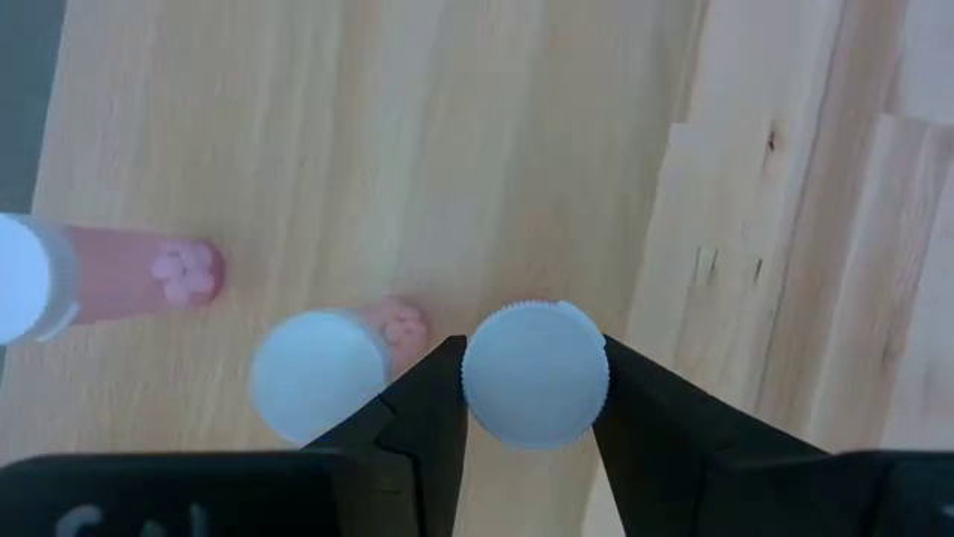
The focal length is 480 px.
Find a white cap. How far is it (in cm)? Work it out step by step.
Pixel: (534, 373)
Edge pixels: (462, 375), (608, 375)
Apparent size = 608 - 462 = 146 px
Actual size: about 2.7 cm
Depth = focal length * actual size / apparent size = 480 * 2.7 / 146 = 8.9 cm
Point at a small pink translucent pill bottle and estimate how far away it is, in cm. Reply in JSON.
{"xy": [84, 275], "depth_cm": 9.8}
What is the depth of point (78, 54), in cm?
15.3
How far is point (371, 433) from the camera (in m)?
0.06
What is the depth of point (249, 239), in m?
0.15
